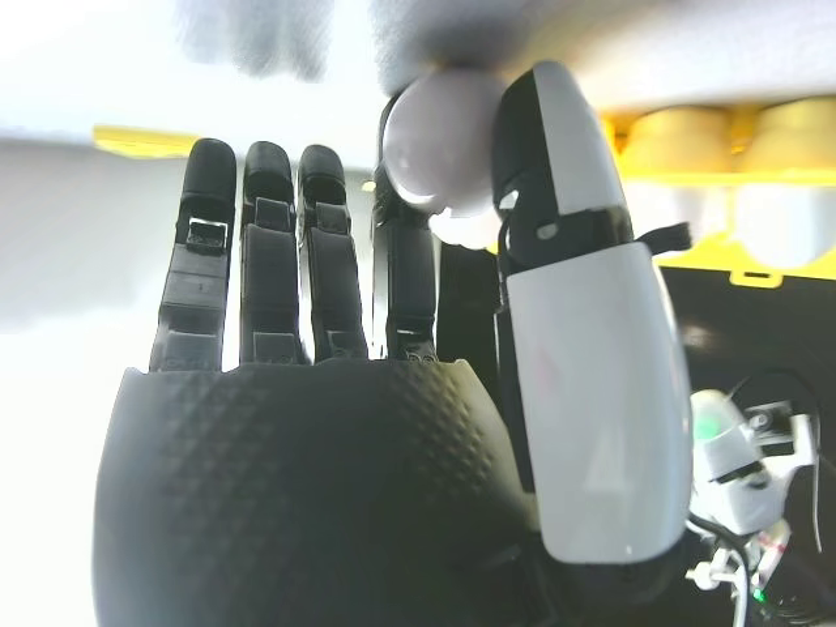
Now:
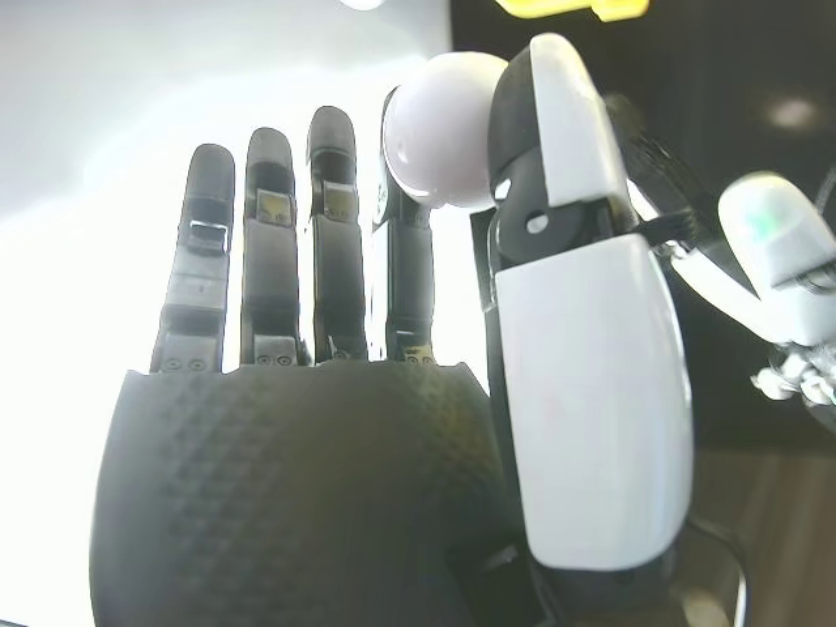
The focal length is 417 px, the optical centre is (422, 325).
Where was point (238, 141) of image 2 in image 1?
hidden
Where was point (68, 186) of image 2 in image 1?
[119, 289]
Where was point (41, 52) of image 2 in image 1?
[143, 191]
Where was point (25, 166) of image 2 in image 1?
[92, 267]
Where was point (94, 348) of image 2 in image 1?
[76, 434]
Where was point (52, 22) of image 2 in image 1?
[161, 174]
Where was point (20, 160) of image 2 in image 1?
[90, 261]
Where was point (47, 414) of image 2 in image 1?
out of view
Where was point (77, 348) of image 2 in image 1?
[60, 431]
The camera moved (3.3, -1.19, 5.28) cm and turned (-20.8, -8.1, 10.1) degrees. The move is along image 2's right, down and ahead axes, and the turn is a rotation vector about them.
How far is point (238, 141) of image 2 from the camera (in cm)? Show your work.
Match in image 1: hidden, so can't triangulate
Depth by eye ≈ 30.3 cm
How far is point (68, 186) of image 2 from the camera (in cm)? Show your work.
Match in image 1: (119, 289)
Lens distortion: too large to triangulate
Depth by eye ≈ 25.3 cm
